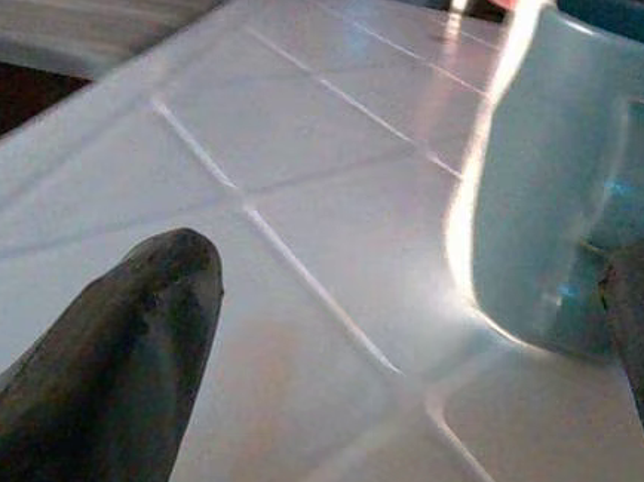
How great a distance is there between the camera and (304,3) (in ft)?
1.648

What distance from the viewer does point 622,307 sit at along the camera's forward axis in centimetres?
9.2

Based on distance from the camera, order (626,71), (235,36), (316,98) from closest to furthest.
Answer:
(626,71), (316,98), (235,36)

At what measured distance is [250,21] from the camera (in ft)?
1.399

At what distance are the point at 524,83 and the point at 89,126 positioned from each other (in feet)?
0.584

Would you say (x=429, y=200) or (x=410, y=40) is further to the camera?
(x=410, y=40)

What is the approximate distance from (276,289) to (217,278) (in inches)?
3.09

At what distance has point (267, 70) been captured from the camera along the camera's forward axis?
1.120 ft

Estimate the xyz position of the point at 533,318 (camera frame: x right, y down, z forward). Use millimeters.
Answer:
(55, 20, 154)

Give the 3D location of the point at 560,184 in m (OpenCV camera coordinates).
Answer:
(0.057, -0.014, 0.141)

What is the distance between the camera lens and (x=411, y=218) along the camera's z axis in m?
0.222

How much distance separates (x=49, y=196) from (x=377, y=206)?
112 mm

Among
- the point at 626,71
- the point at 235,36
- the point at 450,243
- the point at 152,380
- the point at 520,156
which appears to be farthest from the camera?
the point at 235,36

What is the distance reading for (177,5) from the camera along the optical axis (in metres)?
0.421

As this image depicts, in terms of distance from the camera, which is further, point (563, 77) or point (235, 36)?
point (235, 36)

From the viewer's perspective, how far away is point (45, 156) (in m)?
0.224

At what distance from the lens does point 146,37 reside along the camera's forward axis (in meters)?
0.353

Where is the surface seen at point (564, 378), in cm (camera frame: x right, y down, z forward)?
(6.8, 3.8, 16.4)

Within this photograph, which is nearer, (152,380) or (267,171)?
(152,380)

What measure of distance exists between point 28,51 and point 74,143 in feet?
0.434

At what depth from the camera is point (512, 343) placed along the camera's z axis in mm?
173

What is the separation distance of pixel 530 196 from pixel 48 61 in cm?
28.6
